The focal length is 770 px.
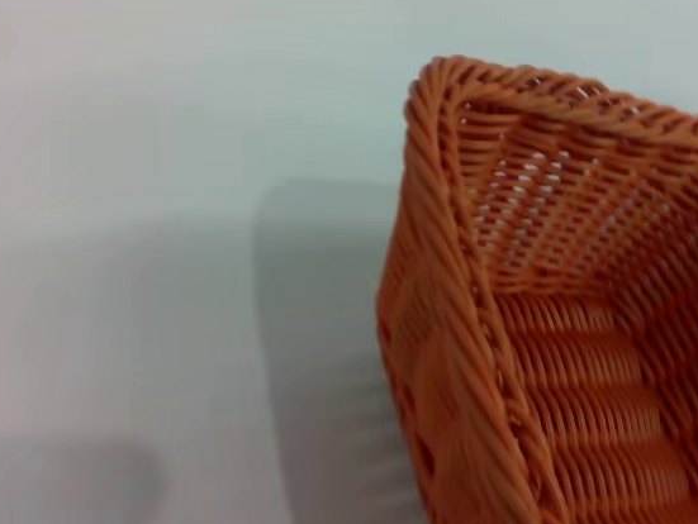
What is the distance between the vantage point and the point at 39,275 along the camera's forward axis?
11.05 inches

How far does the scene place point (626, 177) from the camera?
30.5cm

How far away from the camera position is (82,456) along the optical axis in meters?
0.25

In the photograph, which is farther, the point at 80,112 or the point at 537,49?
the point at 537,49

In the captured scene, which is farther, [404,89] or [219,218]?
[404,89]

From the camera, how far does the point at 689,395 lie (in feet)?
1.07

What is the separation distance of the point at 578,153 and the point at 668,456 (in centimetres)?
13.3

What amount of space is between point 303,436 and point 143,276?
8.5 cm

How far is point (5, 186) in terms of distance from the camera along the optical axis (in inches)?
11.67

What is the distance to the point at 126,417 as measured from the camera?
0.26 m

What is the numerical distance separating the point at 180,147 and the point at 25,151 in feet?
0.20

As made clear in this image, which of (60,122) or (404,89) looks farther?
(404,89)

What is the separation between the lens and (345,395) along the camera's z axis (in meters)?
0.29

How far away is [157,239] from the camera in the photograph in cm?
30.6

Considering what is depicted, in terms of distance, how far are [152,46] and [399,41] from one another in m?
0.14

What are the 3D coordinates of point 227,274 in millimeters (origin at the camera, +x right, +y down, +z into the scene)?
(-48, 5, 308)

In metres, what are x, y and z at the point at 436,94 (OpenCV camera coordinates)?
(0.028, -0.054, 0.246)

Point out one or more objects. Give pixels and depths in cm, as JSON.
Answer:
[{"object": "table", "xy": [164, 196], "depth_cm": 31.8}, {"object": "orange basket", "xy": [569, 323], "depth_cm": 34.3}]
